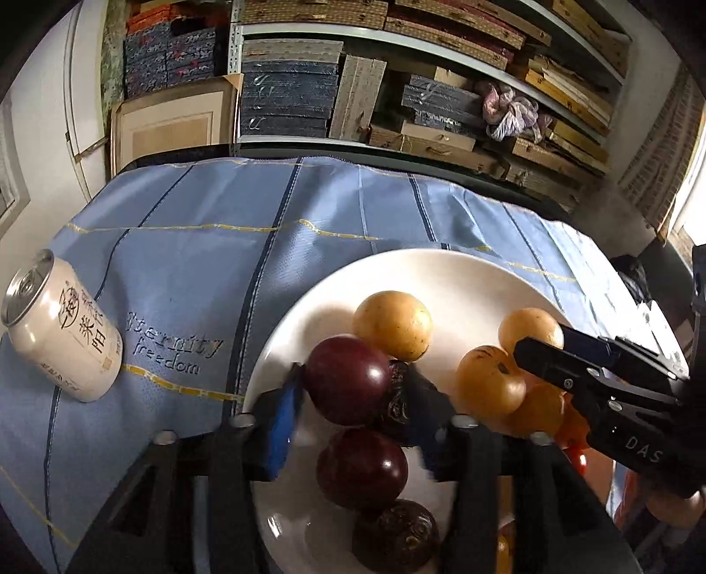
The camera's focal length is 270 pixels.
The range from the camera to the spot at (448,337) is 18.5 cm.
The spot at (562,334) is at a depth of 13.7 cm.
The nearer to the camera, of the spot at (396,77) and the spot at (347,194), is the spot at (347,194).
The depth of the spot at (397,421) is 12.1 cm.
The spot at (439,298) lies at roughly 19.5 cm from the camera.
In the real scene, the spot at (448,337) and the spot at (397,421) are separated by 8.5 cm, point to point.
